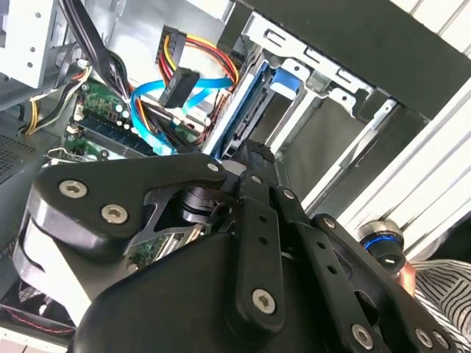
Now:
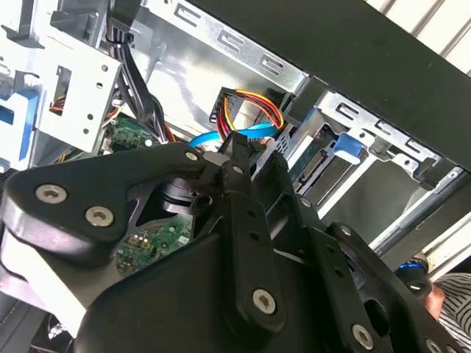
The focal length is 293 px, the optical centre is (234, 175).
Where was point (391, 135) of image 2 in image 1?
[321, 64]
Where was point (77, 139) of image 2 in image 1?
[23, 73]
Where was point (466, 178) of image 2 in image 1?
[399, 111]
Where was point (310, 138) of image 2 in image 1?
[252, 76]
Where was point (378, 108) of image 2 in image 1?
[302, 31]
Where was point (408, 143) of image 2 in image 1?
[338, 72]
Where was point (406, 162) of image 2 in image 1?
[344, 98]
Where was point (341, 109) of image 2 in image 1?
[268, 35]
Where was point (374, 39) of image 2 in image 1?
out of view
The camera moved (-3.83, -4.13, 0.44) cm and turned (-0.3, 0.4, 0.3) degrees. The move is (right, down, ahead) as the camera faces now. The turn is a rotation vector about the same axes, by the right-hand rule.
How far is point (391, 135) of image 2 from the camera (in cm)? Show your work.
Same point in image 1: (321, 64)
Lens distortion: small
Without the rotation = (321, 64) rotated by (0.3, -0.4, -0.3) degrees = (318, 62)
Parallax in x = 318 - 391 = -73 px
Pixels from centre = 318 - 234 = 84 px
Depth = (focal length × move right - pixels from centre × move ahead) / parallax = (293 × (-3.83) - 84 × 0.44) / (-73) = (-1122.19 - 36.96) / (-73) = -1159.15 / (-73) = 15.9 cm
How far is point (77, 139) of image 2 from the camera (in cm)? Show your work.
Same point in image 1: (23, 73)
Lens distortion: small
Without the rotation = (23, 73) rotated by (0.3, -0.4, -0.3) degrees = (19, 72)
Parallax in y = 72 - 139 = -67 px
Pixels from centre = 72 - 175 = -103 px
Depth = (focal length × move down - pixels from centre × move ahead) / parallax = (293 × (-4.13) - (-103) × 0.44) / (-67) = (-1210.09 - (-45.32)) / (-67) = -1164.77 / (-67) = 17.4 cm
